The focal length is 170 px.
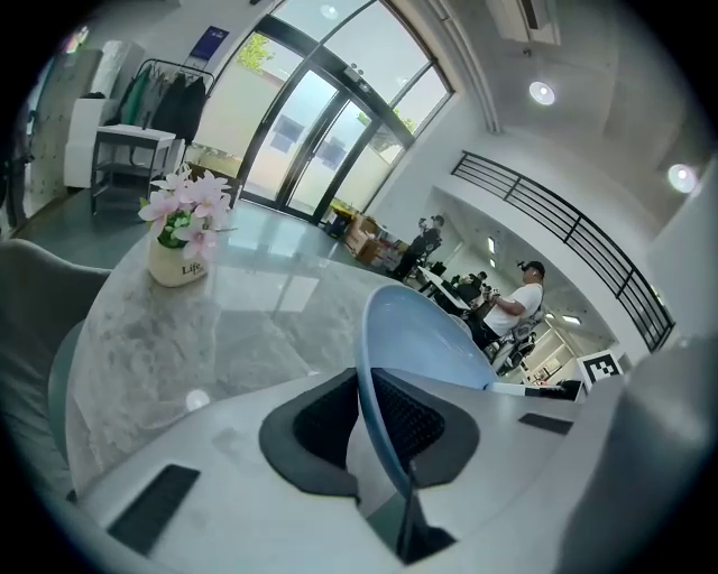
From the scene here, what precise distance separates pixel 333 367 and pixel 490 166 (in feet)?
16.427

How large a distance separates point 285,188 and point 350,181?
127.4cm

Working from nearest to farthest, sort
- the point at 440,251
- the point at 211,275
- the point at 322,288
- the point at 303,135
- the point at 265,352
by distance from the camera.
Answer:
the point at 265,352
the point at 211,275
the point at 322,288
the point at 303,135
the point at 440,251

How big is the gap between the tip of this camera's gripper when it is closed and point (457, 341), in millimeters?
122

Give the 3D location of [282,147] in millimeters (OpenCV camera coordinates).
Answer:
(-1239, -2162, 2037)

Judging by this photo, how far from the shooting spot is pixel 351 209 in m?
3.497

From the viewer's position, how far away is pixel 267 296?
0.352 m

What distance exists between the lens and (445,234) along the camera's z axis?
214.96 inches

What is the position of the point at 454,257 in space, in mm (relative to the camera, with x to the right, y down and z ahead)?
(3958, -1291, 6724)

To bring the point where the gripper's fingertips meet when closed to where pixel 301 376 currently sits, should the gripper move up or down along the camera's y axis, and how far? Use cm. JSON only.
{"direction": "down", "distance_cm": 9.8}

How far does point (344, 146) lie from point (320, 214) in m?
1.362

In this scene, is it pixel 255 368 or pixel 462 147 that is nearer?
pixel 255 368

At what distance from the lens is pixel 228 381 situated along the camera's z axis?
18.3cm

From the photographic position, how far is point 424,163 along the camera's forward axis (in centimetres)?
313.9

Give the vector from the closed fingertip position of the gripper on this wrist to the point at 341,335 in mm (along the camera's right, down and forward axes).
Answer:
(-58, 63, 287)

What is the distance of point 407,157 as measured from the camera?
2.981 meters

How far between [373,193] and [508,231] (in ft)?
9.877

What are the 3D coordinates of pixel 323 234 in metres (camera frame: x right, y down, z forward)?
(-0.757, -1.024, 3.187)

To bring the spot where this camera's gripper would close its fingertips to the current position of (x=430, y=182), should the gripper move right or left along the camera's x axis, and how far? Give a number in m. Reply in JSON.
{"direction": "right", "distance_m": 1.625}

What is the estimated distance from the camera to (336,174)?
279.1 centimetres

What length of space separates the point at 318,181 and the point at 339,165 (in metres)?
0.489

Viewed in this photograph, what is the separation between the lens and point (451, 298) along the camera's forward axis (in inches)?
67.08

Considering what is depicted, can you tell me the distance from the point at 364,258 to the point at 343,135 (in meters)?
2.280

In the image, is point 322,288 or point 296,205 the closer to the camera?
point 322,288

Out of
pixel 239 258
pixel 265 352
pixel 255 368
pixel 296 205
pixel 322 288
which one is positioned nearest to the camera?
pixel 255 368

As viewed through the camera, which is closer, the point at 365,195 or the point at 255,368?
the point at 255,368

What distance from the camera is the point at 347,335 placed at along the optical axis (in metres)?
0.408
